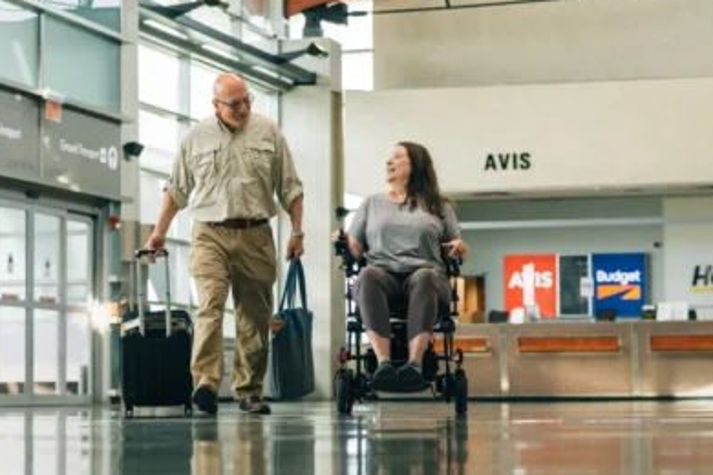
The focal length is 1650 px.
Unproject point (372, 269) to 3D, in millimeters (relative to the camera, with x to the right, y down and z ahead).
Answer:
(70, 144, 7416)

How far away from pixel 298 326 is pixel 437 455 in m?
11.4

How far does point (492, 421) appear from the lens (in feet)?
21.1

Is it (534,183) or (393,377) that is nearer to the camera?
(393,377)

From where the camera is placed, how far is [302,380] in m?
15.7

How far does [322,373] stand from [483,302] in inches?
122

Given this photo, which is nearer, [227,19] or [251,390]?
[251,390]

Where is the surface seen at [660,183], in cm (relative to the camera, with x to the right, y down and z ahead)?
(436, -77, 2357)

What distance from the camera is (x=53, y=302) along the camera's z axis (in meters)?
16.0

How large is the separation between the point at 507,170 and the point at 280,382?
29.1ft

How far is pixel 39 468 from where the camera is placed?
258 cm

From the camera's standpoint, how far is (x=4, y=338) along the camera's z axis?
15.2 metres

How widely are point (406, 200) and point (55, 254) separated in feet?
29.2

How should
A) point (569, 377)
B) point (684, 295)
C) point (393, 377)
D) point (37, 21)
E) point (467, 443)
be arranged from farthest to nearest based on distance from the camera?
point (684, 295), point (569, 377), point (37, 21), point (393, 377), point (467, 443)

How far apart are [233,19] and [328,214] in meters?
3.53

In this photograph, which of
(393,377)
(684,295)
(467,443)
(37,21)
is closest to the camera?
(467,443)

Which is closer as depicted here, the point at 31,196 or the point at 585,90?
the point at 31,196

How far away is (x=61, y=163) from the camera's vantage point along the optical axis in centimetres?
1567

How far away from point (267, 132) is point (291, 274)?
2.30 metres

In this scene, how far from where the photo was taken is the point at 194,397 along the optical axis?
730 centimetres

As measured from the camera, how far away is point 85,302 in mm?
16579

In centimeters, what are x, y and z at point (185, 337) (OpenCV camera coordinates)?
(-87, 51, 841)

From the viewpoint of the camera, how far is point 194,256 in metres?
7.43
